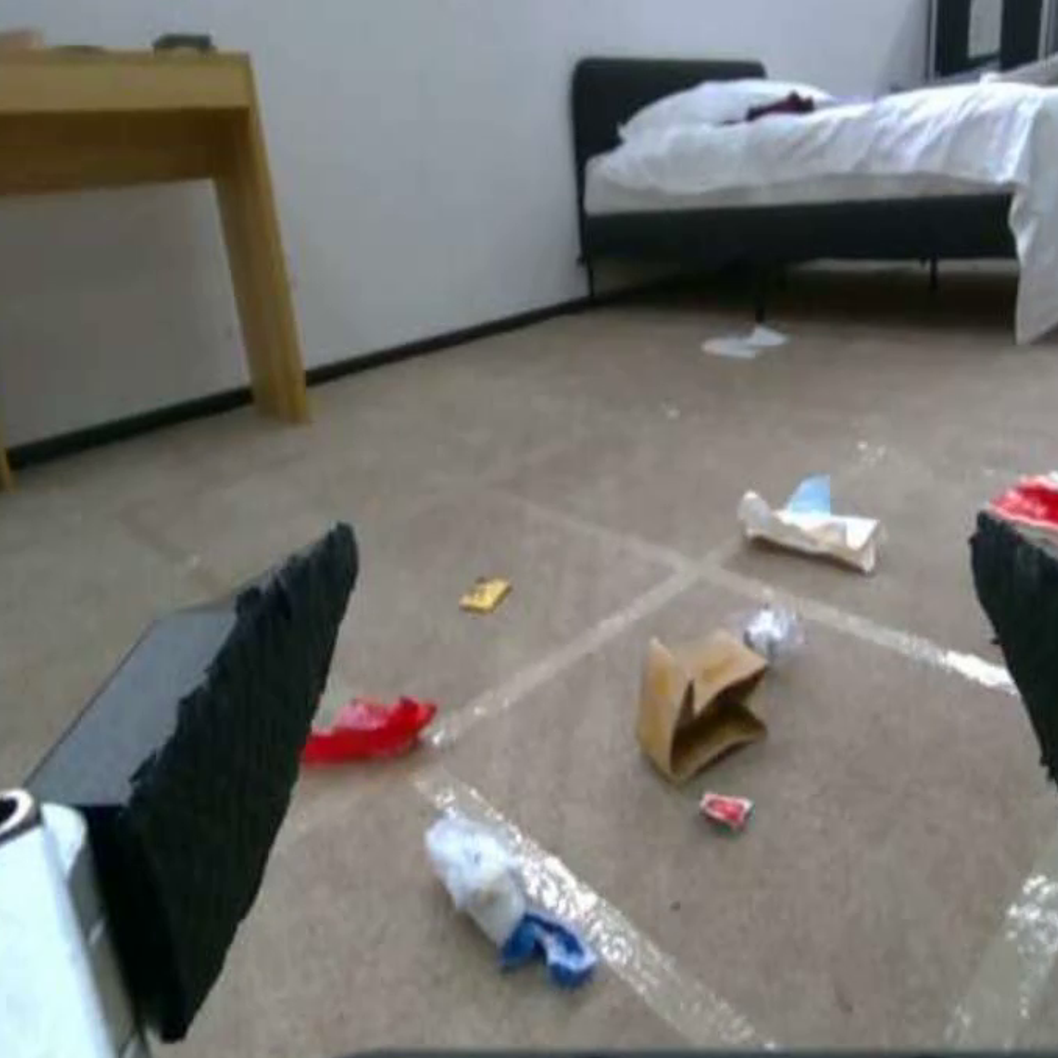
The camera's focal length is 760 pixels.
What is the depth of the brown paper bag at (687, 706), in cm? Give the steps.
Physical span ≈ 13.3 cm
Edges: (639, 705), (753, 708)
Span in the image = √((753 − 639)² + (708 − 705)²) = 114 px
Distance = focal length × physical span ÷ span in the image = 760 × 13.3 ÷ 114 = 88.7 cm
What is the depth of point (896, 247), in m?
2.494
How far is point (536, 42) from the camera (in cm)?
324.2
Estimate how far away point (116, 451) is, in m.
2.239
